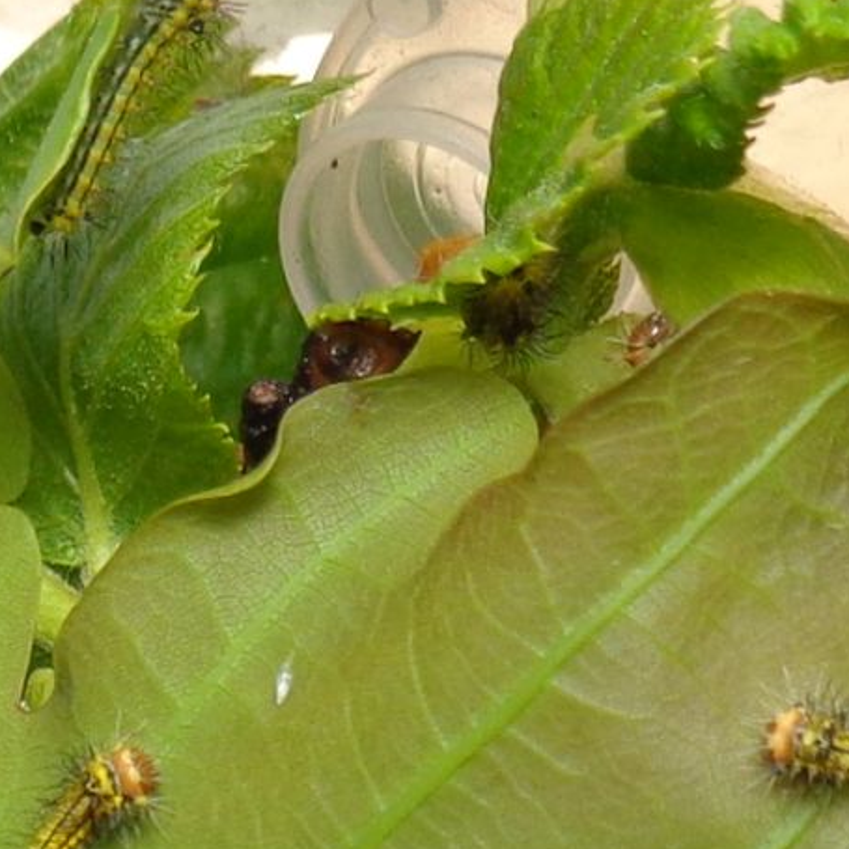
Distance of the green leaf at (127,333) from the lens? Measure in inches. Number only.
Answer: 3.9
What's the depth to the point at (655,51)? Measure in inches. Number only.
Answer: 3.6
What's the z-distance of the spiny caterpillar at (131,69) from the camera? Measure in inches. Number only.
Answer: 4.1
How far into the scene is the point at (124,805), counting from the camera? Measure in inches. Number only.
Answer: 3.7
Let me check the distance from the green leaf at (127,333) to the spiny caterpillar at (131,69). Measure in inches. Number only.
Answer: 0.5
